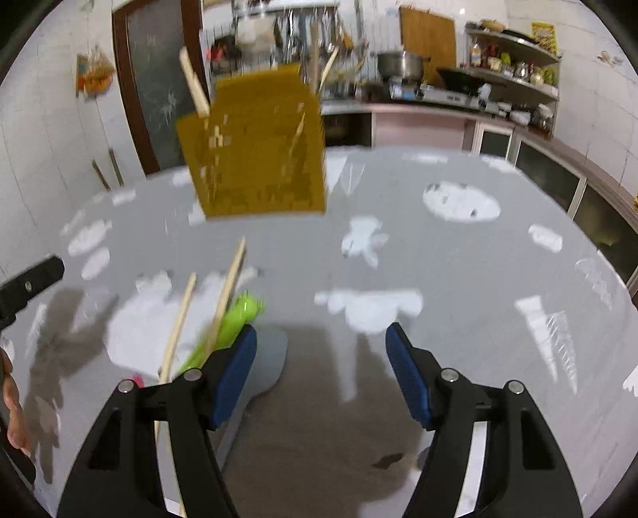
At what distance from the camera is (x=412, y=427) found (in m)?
0.108

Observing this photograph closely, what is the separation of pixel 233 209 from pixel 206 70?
4.688 feet

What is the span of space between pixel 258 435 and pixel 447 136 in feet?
4.450

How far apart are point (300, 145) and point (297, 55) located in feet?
4.288

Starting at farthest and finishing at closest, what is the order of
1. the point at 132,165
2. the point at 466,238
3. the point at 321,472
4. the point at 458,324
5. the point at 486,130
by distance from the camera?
1. the point at 132,165
2. the point at 486,130
3. the point at 466,238
4. the point at 458,324
5. the point at 321,472

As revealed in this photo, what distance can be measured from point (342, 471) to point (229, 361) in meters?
0.088

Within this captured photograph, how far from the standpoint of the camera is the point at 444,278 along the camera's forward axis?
0.609 feet

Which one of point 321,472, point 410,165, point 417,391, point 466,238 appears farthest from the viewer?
point 410,165

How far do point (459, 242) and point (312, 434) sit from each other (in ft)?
0.686

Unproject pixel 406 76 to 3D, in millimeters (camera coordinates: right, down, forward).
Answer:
(424, -907, 893)

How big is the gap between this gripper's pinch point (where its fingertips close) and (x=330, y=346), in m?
0.031

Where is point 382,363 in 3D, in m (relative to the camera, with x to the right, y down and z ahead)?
(0.039, 0.064, 0.141)

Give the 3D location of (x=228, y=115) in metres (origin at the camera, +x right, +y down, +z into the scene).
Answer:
(-0.088, -0.140, 0.194)

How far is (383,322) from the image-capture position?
163 mm

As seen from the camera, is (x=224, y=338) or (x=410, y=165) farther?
(x=410, y=165)

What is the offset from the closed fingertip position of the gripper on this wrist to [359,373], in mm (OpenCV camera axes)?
(23, 32, 9)

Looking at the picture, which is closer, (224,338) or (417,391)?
(417,391)

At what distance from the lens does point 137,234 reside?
0.275 m

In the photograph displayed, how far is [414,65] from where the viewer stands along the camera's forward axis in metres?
0.849

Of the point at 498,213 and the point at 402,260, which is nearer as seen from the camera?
the point at 402,260

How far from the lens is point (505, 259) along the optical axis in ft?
0.632

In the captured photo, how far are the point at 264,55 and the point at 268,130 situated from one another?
1.353 meters

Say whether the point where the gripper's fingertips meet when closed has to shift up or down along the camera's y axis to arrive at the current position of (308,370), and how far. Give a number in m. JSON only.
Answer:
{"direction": "down", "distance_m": 0.031}

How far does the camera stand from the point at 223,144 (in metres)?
0.215

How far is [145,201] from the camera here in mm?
348

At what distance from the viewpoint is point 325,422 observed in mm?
117

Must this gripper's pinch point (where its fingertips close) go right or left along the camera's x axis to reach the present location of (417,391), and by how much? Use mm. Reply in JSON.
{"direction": "right", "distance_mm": 30}
